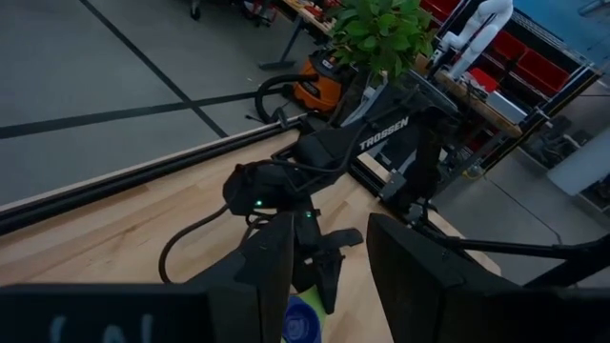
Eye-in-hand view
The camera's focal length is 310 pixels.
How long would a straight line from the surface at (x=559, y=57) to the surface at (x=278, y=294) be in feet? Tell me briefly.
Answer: Straight line: 14.6 feet.
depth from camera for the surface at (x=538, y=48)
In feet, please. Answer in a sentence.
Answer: The depth is 10.9 feet.
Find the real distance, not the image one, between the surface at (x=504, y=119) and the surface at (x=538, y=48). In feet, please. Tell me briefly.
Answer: Straight line: 6.3 feet.
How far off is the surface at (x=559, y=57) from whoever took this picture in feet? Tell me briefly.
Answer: Around 10.8 feet.
